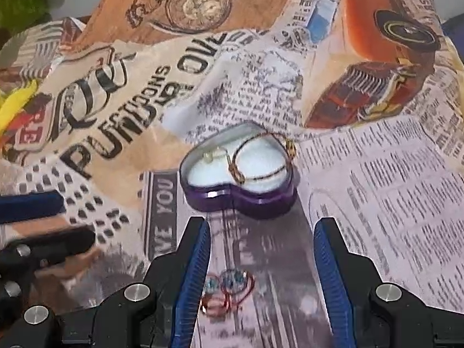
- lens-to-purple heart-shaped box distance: 27.7 cm
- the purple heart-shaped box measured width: 10.5 cm
